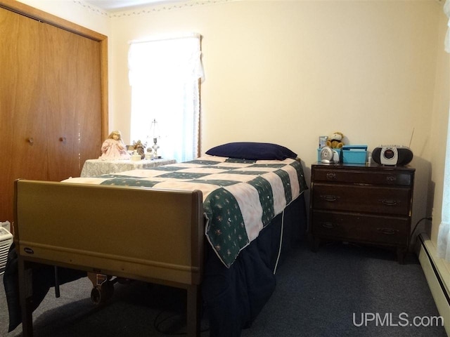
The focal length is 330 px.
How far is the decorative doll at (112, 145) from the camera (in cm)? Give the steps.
Opposite edges: (99, 157), (129, 157)
Real size ≈ 29.9 cm
Size in pixels = 129 - 99 = 30 px
Depth = focal length · real size / size in pixels = 330 · 29.9 / 30 = 328.9 cm
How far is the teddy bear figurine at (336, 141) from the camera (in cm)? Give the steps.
Opposite edges: (325, 143), (344, 143)
Real size ≈ 15.7 cm
Size in pixels = 344 - 325 = 19 px
Depth = focal length · real size / size in pixels = 330 · 15.7 / 19 = 272.7 cm
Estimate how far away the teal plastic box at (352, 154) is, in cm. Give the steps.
Opposite edges: (341, 154), (367, 154)
Real size ≈ 21.1 cm
Size in pixels = 367 - 341 = 26 px
Depth = focal length · real size / size in pixels = 330 · 21.1 / 26 = 267.8 cm
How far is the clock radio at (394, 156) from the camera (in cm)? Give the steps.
Opposite edges: (371, 154), (413, 156)
Real size ≈ 31.2 cm
Size in pixels = √((413 - 371)² + (156 - 154)²) = 42 px
Depth = focal length · real size / size in pixels = 330 · 31.2 / 42 = 245.1 cm
